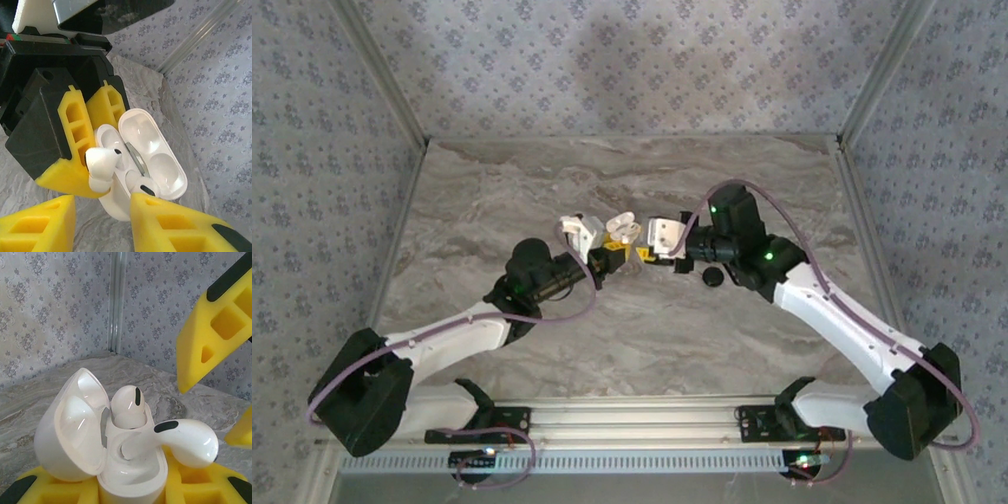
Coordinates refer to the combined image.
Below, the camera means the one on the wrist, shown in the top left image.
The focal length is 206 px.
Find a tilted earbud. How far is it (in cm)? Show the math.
Location: (101, 168)
Opposite edges: (97, 192), (104, 148)
Apparent size = √((104 - 97)² + (192 - 148)²) = 45 px
True size ≈ 2.1 cm
Distance = focal length × true size / apparent size = 206 × 2.1 / 45 = 9.6 cm
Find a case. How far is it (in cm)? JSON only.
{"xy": [117, 203], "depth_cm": 10.4}
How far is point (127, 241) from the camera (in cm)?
36.7
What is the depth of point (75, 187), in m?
0.11
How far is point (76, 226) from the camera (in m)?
0.34
